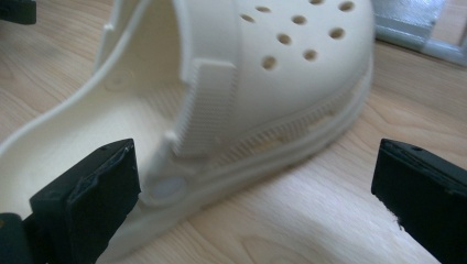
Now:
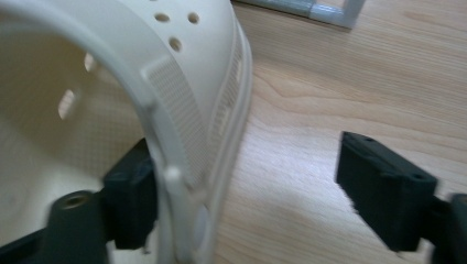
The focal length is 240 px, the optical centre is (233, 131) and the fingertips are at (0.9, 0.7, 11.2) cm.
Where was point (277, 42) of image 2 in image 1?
[383, 71]
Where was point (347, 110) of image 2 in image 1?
[462, 148]
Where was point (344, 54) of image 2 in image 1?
[457, 91]
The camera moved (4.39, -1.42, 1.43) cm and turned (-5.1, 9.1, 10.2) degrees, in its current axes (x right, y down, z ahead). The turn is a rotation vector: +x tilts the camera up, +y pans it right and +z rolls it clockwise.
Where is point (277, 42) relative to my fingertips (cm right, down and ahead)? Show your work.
In image 1: (383, 71)
Lens distortion: small
Corrected for the turn = (383, 71) rotated by (5.1, -9.1, -10.2) degrees = (324, 32)
Disparity in x = 324 - 277 = 47 px
Pixels from centre = 324 - 233 = 91 px
Depth = (focal length * move right - pixels from centre * move ahead) / disparity = (240 * 4.39 - 91 * 1.43) / 47 = (1053.6 - 130.13) / 47 = 923.47 / 47 = 19.6 cm
Right of the camera = (x - centre x) * depth / focal length = (277 - 233) * 19.6 / 240 = 3.6 cm
Down from the camera = (y - centre y) * depth / focal length = (42 - 131) * 19.6 / 240 = -7.3 cm
From the fingertips = (right, down, depth) - fingertips = (3.6, -7.3, 19.6) - (0.9, 0.7, 11.2) = (2.7, -8.0, 8.4) cm
Between the fingers? no
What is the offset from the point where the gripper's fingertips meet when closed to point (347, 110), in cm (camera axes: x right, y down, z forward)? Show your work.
In image 1: (462, 148)
Lens distortion: small
Corrected for the turn = (462, 148) rotated by (5.1, -9.1, -10.2) degrees = (397, 93)
Disparity in x = 397 - 347 = 50 px
Pixels from centre = 397 - 233 = 164 px
Depth = (focal length * move right - pixels from centre * move ahead) / disparity = (240 * 4.39 - 164 * 1.43) / 50 = (1053.6 - 234.52) / 50 = 819.08 / 50 = 16.4 cm
Right of the camera = (x - centre x) * depth / focal length = (347 - 233) * 16.4 / 240 = 7.8 cm
Down from the camera = (y - centre y) * depth / focal length = (110 - 131) * 16.4 / 240 = -1.4 cm
From the fingertips = (right, down, depth) - fingertips = (7.8, -1.4, 16.4) - (0.9, 0.7, 11.2) = (6.9, -2.1, 5.2) cm
Between the fingers? no
